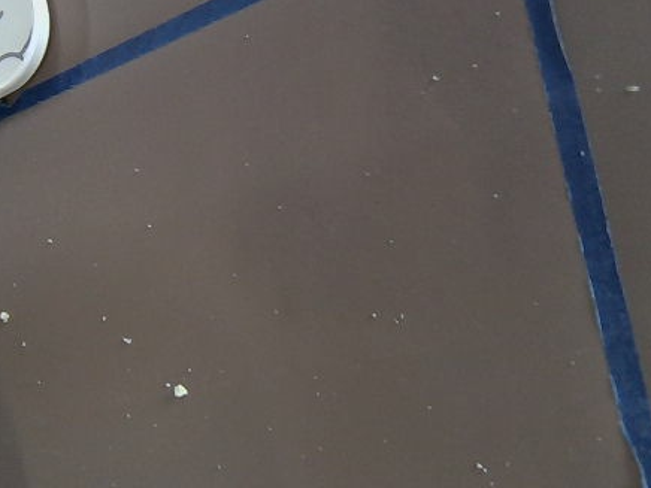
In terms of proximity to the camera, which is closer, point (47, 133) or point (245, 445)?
point (245, 445)

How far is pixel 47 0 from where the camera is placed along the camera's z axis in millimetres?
343

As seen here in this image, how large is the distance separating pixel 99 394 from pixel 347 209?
0.545ft

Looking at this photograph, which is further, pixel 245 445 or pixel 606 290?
pixel 245 445

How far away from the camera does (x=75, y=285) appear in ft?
1.14

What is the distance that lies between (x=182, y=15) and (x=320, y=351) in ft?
0.53

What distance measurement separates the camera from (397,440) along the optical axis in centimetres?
27.3

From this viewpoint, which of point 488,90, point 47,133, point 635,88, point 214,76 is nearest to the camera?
point 635,88

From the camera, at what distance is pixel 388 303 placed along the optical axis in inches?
10.66

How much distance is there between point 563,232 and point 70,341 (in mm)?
245

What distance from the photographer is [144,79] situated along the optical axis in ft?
1.04

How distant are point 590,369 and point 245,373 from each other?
0.14m

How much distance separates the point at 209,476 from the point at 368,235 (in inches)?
5.40

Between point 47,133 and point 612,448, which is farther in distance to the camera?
point 47,133

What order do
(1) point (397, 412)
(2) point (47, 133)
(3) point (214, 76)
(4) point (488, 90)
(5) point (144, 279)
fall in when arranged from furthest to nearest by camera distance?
1. (2) point (47, 133)
2. (5) point (144, 279)
3. (3) point (214, 76)
4. (1) point (397, 412)
5. (4) point (488, 90)

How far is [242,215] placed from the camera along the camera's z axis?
29.9 centimetres

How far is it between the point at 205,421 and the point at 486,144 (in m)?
0.17

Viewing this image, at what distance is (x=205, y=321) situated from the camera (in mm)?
312

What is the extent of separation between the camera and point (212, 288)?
30.9 cm

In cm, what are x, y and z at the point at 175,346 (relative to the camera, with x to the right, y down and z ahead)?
(-7.0, 4.8, 32.0)

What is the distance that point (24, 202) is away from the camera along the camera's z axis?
14.17 inches

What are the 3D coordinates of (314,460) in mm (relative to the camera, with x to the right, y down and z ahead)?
(-5, 91, 290)

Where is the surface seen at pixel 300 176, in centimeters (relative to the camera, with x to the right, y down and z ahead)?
(-1.0, -2.8, 28.4)
